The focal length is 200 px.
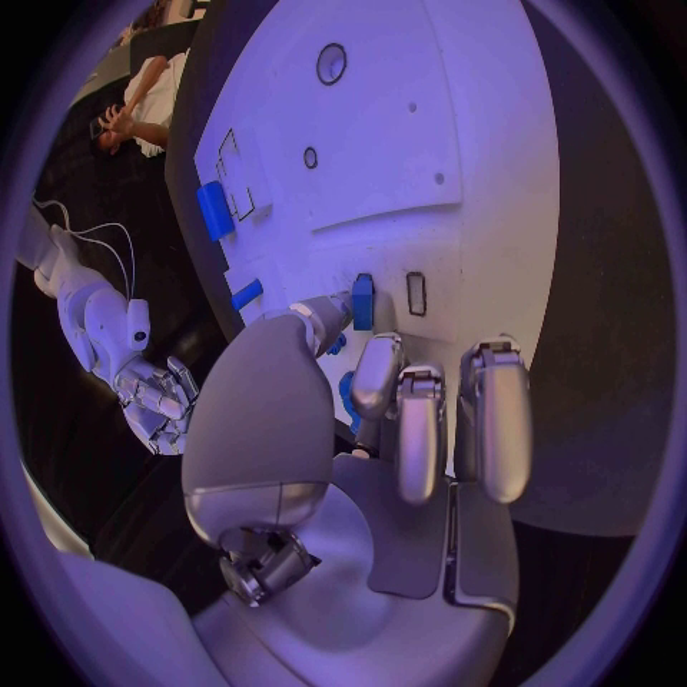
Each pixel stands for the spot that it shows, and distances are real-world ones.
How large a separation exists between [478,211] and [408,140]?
45mm

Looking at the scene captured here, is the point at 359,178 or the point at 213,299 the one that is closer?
the point at 359,178

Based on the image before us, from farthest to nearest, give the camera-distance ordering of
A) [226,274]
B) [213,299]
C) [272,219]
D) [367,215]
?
[213,299] > [226,274] > [272,219] > [367,215]

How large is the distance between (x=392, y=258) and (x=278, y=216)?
0.392 ft

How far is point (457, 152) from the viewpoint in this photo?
6.6cm

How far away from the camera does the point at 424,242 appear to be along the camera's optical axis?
9.9 centimetres

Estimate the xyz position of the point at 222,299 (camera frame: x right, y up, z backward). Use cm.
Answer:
(-30.4, 8.5, -41.0)

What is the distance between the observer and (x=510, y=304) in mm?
87

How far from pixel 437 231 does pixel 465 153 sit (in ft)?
0.12

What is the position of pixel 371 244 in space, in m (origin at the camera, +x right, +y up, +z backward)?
(0.016, 0.052, -0.120)

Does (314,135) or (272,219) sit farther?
(272,219)

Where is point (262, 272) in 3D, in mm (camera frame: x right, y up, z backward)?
(-99, 66, -208)

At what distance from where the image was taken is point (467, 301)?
10.3 cm

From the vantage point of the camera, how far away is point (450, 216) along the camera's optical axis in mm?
87

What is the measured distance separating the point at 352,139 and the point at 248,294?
0.578ft

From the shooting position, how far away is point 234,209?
182 mm

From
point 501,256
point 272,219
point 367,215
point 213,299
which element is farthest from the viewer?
point 213,299

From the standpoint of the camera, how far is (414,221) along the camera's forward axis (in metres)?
0.10

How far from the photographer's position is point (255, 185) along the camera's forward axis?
0.466 feet

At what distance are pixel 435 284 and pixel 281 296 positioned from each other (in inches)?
6.79

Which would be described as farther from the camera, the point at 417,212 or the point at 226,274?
the point at 226,274

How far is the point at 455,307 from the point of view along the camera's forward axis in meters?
0.10
